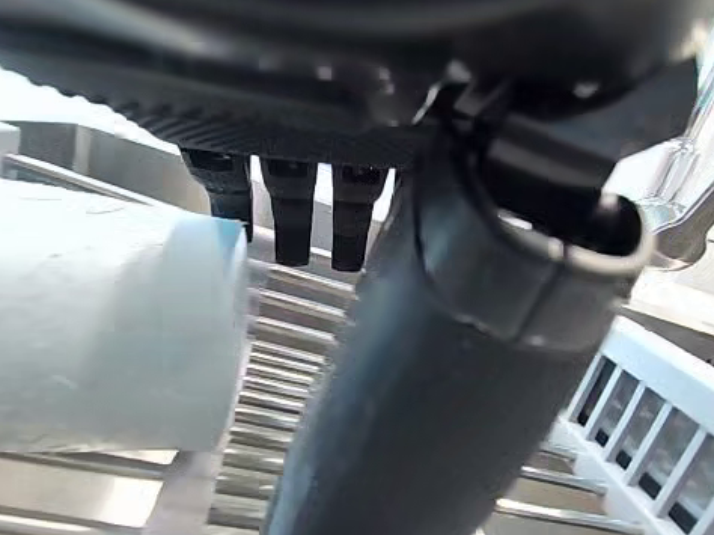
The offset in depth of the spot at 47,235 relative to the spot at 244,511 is -3.0 cm.
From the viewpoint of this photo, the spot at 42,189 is 12.1 cm away.
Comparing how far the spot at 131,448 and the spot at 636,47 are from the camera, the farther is the spot at 131,448.
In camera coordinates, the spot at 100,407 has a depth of 10.6 cm.
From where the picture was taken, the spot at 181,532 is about 10.6 cm away.
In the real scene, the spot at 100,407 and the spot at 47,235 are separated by 4.1 cm, point to point.
